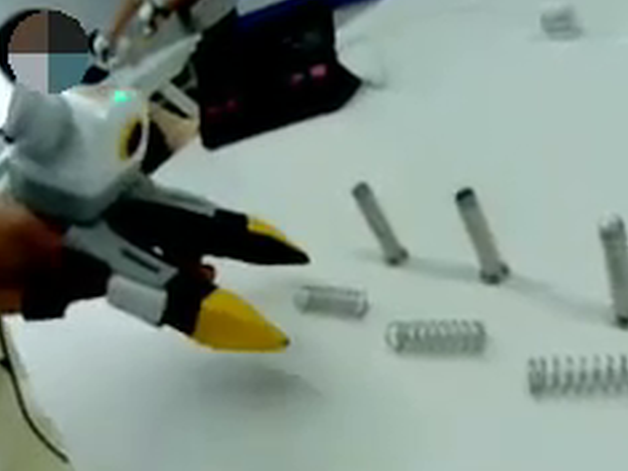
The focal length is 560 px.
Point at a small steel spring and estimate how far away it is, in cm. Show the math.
Location: (452, 333)
Edges: (386, 335), (485, 335)
Span in pixels = 485 - 386 = 99 px
Real span ≈ 5.4 cm
Depth = focal length · real span / span in pixels = 560 · 5.4 / 99 = 30.5 cm
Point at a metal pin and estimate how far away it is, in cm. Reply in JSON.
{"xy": [493, 266], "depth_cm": 30.4}
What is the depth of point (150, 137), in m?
1.172
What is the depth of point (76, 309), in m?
0.541
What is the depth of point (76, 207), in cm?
26.4
